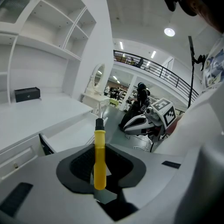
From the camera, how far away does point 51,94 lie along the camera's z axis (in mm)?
598

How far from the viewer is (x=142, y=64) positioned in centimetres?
332.9

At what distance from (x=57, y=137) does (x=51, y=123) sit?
132 millimetres

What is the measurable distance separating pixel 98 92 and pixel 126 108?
9.216ft

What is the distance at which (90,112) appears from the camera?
2.446 ft

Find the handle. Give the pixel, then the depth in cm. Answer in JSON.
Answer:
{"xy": [99, 158], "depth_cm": 9.7}

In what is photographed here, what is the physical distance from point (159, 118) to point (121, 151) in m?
0.203

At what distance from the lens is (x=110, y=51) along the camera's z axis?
154.5 cm

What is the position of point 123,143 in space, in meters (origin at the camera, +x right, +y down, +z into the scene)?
(0.317, 0.790, 1.576)

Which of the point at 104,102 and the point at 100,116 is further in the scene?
the point at 104,102

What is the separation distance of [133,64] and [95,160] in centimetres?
463.2

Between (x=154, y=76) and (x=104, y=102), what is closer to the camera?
(x=104, y=102)

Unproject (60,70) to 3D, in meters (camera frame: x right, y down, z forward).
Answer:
(-0.661, -0.571, 0.626)

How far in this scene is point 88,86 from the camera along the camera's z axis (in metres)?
1.429

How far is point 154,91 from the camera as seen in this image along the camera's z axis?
410.8 centimetres

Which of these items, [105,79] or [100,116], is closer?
[100,116]

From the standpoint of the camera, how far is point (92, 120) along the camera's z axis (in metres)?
0.733

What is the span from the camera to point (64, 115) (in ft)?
1.298
